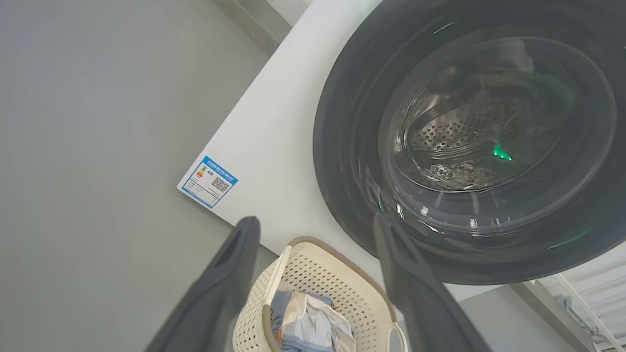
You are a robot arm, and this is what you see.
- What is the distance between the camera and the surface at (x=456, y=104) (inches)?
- ~15.9 inches.
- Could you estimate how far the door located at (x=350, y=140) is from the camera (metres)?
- ~0.390 metres.
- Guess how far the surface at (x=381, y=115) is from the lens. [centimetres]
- ~38.0 centimetres.
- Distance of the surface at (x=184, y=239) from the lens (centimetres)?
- ~52.6 centimetres.
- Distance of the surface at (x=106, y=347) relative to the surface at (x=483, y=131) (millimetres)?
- ~586 millimetres.
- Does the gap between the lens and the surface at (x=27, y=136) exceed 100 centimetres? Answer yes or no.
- No.
